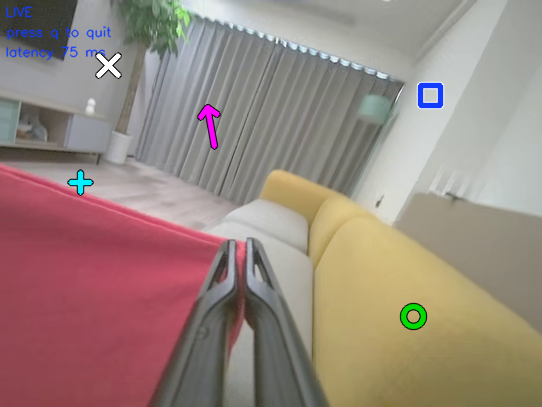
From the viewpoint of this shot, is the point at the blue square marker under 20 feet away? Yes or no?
yes
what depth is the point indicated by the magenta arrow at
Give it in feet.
Maybe 11.9 feet.
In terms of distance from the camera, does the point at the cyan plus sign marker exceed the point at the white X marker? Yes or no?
no
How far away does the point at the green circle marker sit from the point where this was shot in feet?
Depth: 1.6 feet.
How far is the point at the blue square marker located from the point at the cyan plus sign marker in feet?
~8.9 feet
